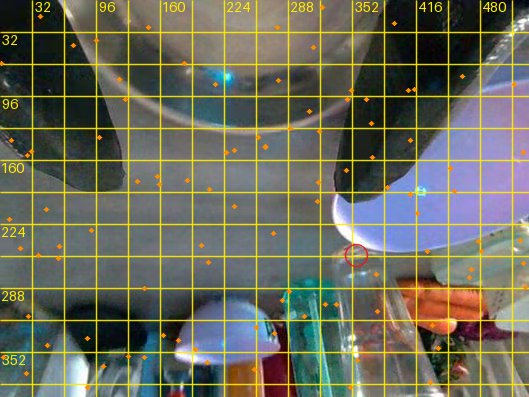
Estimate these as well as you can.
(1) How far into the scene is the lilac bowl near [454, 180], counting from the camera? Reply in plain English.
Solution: 0.219 meters or so.
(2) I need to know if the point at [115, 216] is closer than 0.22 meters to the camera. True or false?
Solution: False
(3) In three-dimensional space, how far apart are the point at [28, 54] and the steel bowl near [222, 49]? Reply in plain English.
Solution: I'd say 0.114 meters.
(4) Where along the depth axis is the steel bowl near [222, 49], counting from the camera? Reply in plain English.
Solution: About 0.162 meters from the camera.
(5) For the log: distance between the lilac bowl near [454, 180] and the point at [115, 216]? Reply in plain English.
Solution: They're about 0.260 meters apart.
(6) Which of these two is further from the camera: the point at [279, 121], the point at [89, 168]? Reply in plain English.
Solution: Looks like the point at [279, 121].
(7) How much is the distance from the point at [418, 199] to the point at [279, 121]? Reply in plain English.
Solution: Roughly 0.116 meters.
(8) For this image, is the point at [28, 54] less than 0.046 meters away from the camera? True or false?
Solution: False
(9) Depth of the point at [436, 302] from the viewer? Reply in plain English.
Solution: Close to 0.452 meters.
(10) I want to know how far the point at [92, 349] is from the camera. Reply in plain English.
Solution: Approximately 0.421 meters.
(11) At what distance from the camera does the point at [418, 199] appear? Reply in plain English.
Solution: It's about 0.224 meters away.
